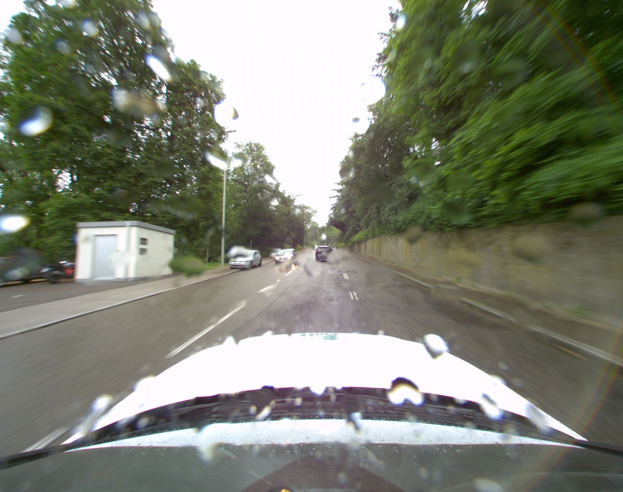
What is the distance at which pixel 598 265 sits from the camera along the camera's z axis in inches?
164

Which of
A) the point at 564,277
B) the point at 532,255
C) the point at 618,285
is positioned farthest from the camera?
the point at 532,255

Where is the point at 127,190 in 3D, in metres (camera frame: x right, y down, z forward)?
(-13.94, -3.96, 17.23)

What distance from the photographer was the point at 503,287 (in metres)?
6.45

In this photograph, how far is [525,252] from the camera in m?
5.75

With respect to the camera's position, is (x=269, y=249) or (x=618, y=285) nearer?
(x=618, y=285)

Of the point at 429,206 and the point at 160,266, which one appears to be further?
the point at 160,266

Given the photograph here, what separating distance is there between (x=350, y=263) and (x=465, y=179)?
13.0m

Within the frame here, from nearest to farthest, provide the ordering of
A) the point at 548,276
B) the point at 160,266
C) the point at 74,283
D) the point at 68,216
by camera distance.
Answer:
the point at 548,276 < the point at 74,283 < the point at 160,266 < the point at 68,216

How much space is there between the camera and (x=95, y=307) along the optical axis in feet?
22.0

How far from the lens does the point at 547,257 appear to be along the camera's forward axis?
514 cm

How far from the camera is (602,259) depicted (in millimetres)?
4100

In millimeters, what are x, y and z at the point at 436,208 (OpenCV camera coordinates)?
(4579, -1360, 8875)

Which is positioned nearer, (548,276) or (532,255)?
(548,276)

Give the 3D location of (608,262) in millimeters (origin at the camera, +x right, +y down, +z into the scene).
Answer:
(5026, 298, 4004)

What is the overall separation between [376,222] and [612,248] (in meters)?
19.0

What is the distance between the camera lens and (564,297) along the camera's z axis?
475 cm

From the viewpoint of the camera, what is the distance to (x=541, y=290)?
529 centimetres

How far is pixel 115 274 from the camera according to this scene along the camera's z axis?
11.8 metres

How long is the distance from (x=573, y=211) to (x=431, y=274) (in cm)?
671

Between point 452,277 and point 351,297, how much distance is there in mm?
4884

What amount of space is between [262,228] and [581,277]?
27691 mm

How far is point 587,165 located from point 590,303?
245 cm
